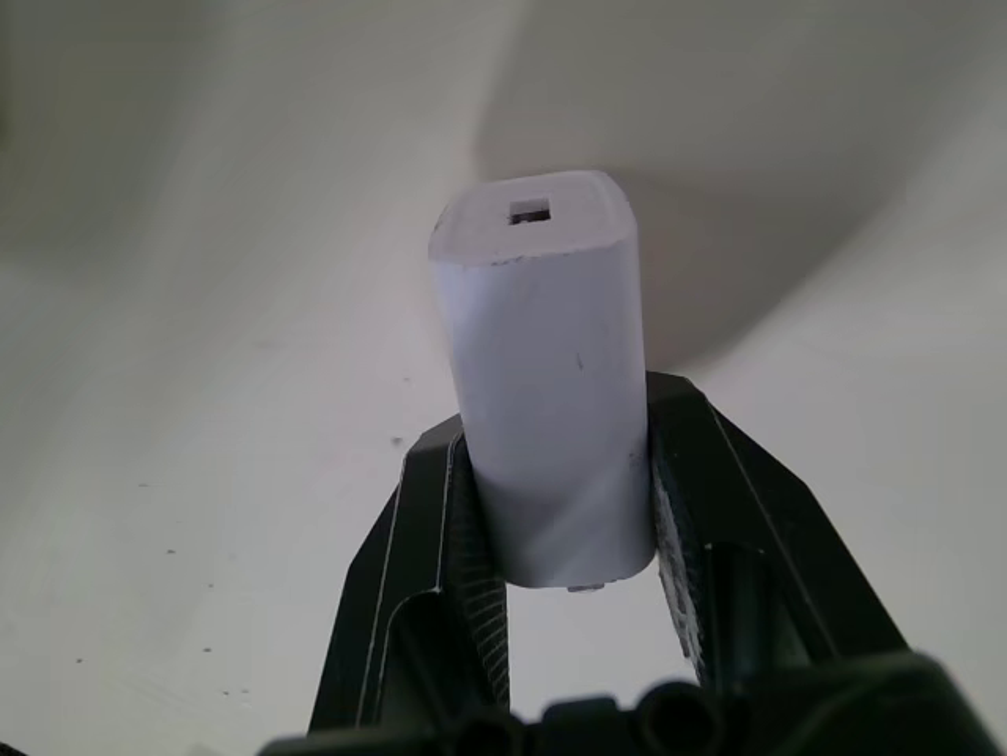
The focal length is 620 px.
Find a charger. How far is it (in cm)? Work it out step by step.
Position in the image: (549, 380)
Edges: (454, 386), (646, 376)
Size in pixels = sqrt((646 - 454)^2 + (386 - 376)^2) = 192 px
Actual size: about 2.2 cm
Depth = focal length * actual size / size in pixels = 620 * 2.2 / 192 = 7.1 cm
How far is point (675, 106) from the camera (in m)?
0.085
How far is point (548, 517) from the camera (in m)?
0.075
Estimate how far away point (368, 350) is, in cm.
11.2
